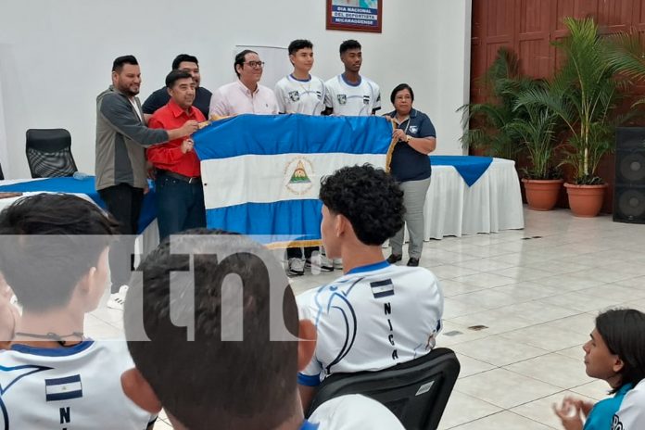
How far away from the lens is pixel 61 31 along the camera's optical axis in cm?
676

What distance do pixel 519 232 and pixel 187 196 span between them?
3887mm

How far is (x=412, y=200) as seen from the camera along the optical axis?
17.5 ft

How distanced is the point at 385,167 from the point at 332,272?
89 centimetres

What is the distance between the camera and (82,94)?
275 inches

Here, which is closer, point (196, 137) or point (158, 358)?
point (158, 358)

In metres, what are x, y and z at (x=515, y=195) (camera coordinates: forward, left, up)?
(7.21, -1.97, 0.20)

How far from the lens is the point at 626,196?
7.76 m

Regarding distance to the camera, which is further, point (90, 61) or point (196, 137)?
point (90, 61)

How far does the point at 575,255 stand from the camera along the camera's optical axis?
236 inches

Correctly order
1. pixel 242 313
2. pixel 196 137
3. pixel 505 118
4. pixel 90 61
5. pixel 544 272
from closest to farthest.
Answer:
pixel 242 313 < pixel 196 137 < pixel 544 272 < pixel 90 61 < pixel 505 118

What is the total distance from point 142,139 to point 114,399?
123 inches

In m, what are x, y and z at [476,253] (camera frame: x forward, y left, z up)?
(6.07, -1.32, -0.33)

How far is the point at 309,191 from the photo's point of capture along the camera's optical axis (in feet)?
16.8

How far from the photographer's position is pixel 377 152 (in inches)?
208

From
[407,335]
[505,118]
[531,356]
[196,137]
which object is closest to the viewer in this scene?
[407,335]

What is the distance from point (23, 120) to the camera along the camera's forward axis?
263 inches

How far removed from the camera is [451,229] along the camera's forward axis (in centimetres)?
683

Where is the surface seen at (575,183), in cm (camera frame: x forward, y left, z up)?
(823, -294, 36)

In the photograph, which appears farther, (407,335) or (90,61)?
(90,61)

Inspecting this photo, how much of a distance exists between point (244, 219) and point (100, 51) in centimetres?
318

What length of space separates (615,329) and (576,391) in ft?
4.25

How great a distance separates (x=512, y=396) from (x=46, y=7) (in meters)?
5.66
